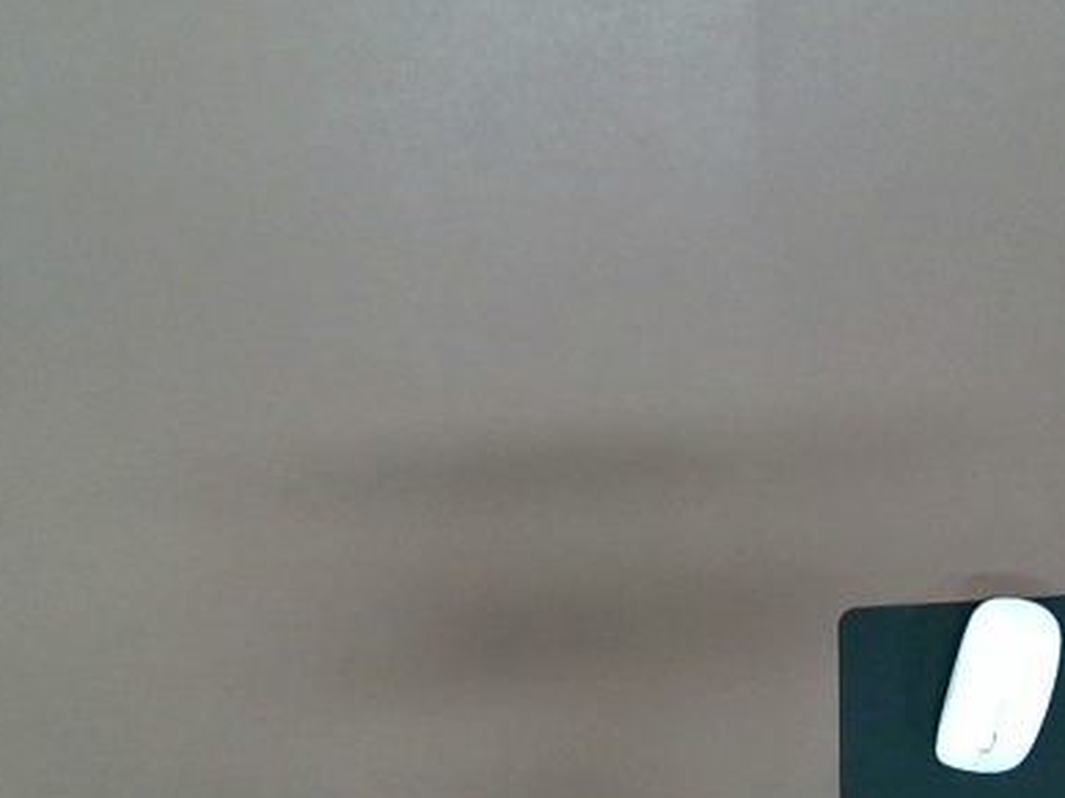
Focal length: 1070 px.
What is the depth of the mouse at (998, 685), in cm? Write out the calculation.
Real size ~ 6.0 cm
Edges: (953, 674), (1049, 698)
Size in pixels = sqrt((1049 - 953)**2 + (698 - 674)**2) = 99 px
Distance from the camera = focal length * real size / size in pixels = 1070 * 6.0 / 99 = 64.8 cm
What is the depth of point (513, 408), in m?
0.591
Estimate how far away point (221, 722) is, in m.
0.645
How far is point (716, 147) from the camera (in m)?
0.552
